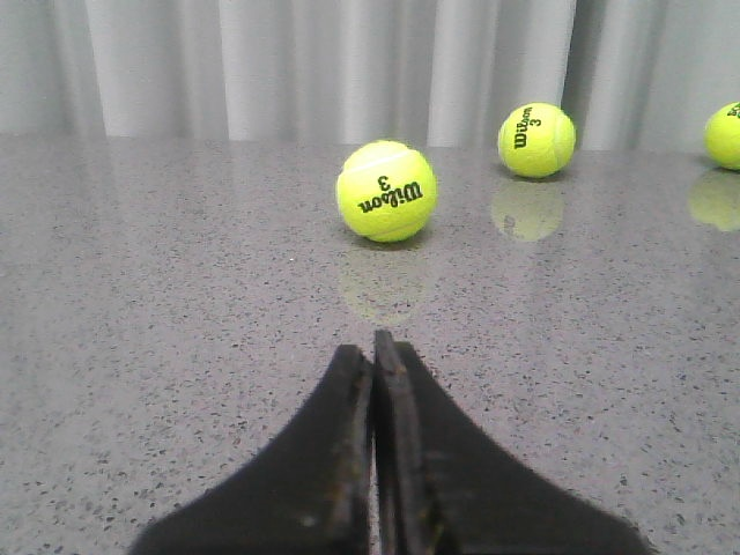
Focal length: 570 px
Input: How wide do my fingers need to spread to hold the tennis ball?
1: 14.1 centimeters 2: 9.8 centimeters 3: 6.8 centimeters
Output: 3
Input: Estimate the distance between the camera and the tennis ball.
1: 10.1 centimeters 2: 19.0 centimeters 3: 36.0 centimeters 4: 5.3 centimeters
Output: 3
